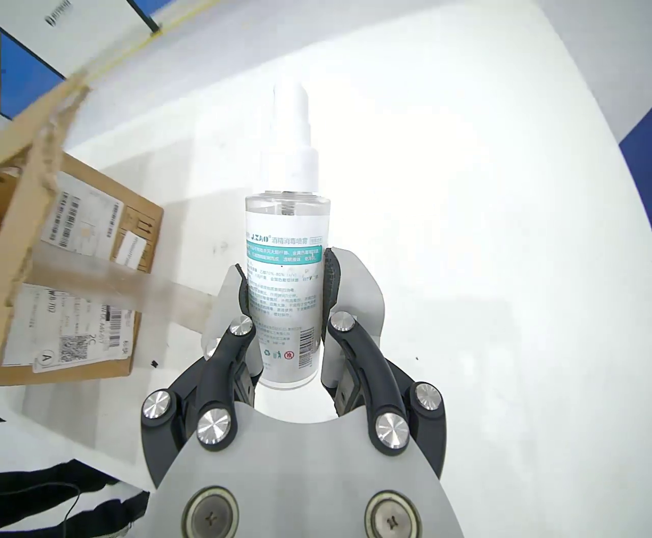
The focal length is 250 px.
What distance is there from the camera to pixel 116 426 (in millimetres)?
290

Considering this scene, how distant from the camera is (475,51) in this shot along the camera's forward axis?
272 mm

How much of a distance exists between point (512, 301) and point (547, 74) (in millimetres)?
262

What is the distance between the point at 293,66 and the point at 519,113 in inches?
12.52

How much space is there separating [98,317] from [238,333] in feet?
0.969

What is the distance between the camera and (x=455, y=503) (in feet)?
0.553

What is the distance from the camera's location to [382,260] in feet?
0.796

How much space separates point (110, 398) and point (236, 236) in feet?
0.861

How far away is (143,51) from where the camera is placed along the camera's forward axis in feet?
7.169

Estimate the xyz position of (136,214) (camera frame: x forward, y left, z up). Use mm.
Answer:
(320, 228, 64)

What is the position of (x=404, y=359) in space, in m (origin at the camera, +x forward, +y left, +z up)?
(0.210, -0.081, -0.085)

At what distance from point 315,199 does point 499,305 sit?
19.7 centimetres

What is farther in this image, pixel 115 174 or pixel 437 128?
pixel 115 174

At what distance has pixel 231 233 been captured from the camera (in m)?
0.315

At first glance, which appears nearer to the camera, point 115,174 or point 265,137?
point 265,137

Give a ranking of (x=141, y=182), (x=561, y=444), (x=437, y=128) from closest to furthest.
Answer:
(x=561, y=444)
(x=437, y=128)
(x=141, y=182)

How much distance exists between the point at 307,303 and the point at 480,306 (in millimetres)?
178

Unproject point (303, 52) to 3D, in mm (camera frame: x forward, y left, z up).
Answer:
(372, 11, 333)

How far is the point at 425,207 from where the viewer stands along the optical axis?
0.243 metres

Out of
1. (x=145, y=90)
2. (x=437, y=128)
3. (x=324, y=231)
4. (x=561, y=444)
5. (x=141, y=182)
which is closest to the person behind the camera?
(x=324, y=231)

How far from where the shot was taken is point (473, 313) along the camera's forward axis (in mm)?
204

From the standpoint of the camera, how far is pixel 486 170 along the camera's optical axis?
0.232 m

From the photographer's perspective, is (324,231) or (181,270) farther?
(181,270)
